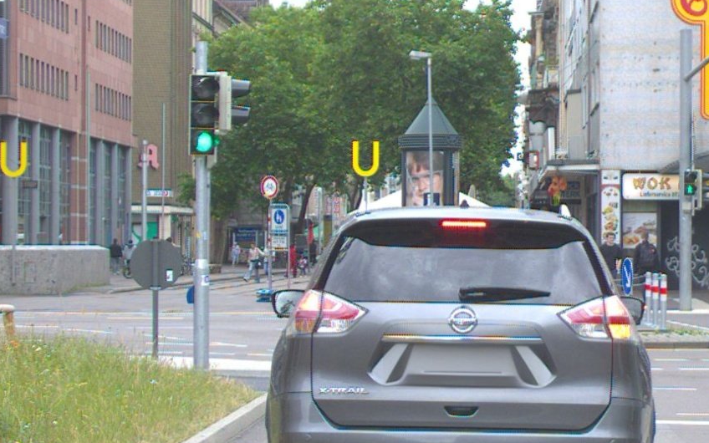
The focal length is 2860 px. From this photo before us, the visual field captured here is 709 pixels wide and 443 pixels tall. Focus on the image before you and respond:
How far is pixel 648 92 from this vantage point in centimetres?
7884

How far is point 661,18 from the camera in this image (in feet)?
259

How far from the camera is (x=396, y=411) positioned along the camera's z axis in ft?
41.0

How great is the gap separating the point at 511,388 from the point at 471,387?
0.17 metres

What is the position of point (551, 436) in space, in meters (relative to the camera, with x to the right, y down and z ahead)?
(0.86, 0.93, 12.46)

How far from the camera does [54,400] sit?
19.4m

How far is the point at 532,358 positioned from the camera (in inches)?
493

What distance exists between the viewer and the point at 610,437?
12471 mm

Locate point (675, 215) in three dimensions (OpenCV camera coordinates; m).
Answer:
(8.92, -0.17, 79.26)

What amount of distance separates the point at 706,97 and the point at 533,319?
5204cm

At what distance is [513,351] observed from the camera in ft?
40.8

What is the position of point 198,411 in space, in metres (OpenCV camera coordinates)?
(-1.20, 1.45, 21.99)

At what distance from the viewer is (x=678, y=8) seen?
78.8 meters

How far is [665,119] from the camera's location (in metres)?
78.8

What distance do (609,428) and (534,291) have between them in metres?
1.09
